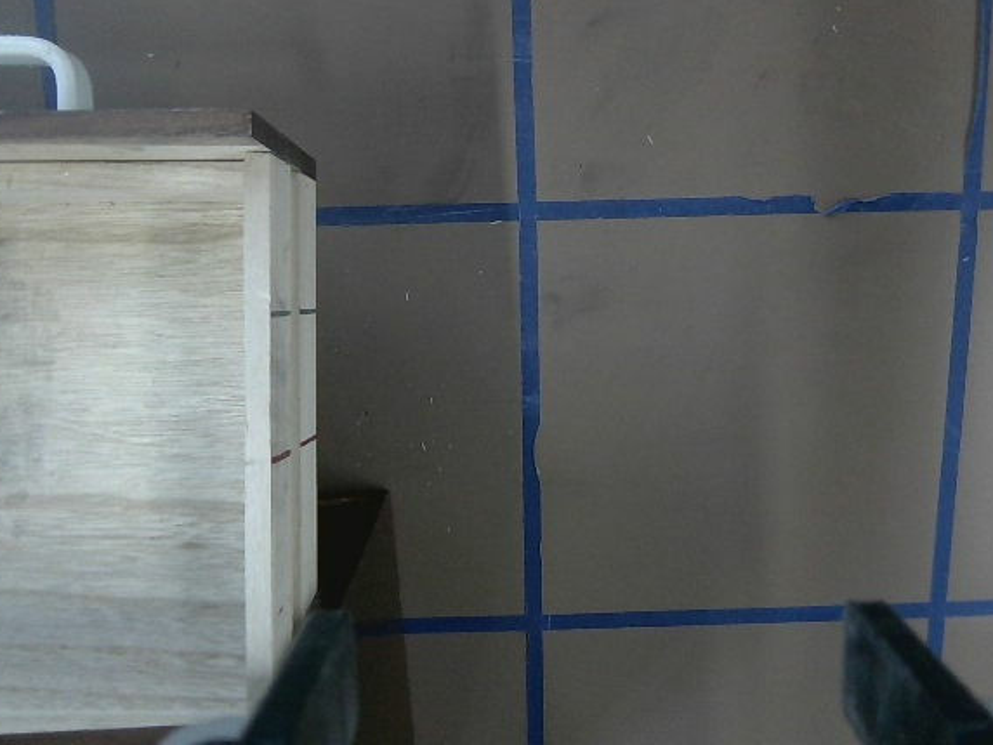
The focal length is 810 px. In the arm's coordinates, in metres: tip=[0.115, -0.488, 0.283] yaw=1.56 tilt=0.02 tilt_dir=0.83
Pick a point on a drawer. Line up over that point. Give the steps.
Drawer: at (115, 435)
Going straight down, the gripper lands at: (549, 373)
Error right in the image ≈ -0.181 m
Error up in the image ≈ 0.000 m
Image right, in the arm's axes = (cos(yaw), sin(yaw)) = (cos(1.56), sin(1.56)) = (0.011, 1.000)
Image up, in the arm's axes = (-sin(yaw), cos(yaw)) = (-1.000, 0.011)
Move = error right × image right + error up × image up = -0.181 × (0.011, 1.000) + 0.000 × (-1.000, 0.011) = (-0.002, -0.181) m
Target = tip + move = (0.115, -0.488) + (-0.002, -0.181) = (0.113, -0.669) m
Distance to move = √((-0.002)² + (-0.181)²) = 0.181 m
Lined up already (within 0.02 m)? 0.181 ≥ 0.02, so no
